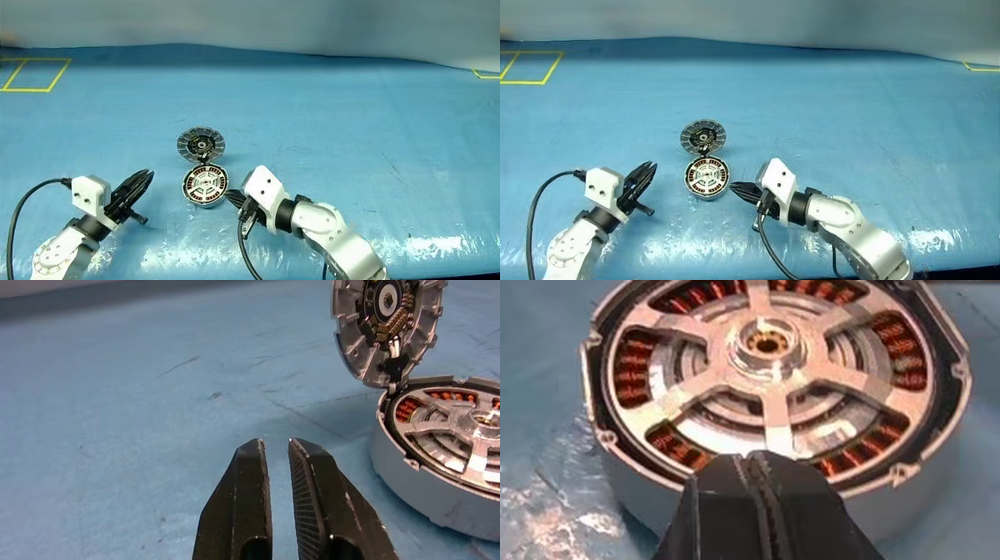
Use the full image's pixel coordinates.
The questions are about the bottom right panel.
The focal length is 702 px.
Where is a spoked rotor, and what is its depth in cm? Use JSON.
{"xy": [719, 364], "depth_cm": 17.8}
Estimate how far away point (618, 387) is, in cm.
17.6
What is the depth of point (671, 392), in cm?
17.4
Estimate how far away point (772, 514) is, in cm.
7.8
